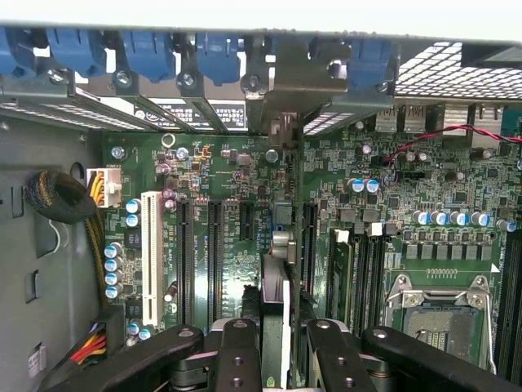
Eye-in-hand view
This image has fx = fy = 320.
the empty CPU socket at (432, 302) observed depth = 8.7 inches
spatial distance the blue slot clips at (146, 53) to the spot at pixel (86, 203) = 4.3 inches
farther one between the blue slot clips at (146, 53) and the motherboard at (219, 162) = the motherboard
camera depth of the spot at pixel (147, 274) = 8.1 inches
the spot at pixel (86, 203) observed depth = 6.6 inches
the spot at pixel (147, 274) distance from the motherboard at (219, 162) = 3.3 inches
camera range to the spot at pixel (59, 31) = 3.3 inches
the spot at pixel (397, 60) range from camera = 4.0 inches
